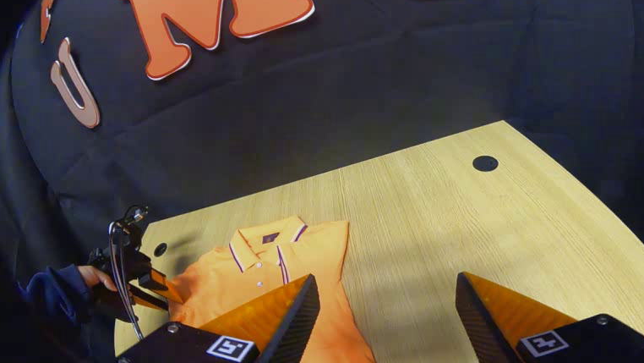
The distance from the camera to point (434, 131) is 0.576 m.
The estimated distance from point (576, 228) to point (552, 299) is 0.145 m.
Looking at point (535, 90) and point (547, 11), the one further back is point (535, 90).
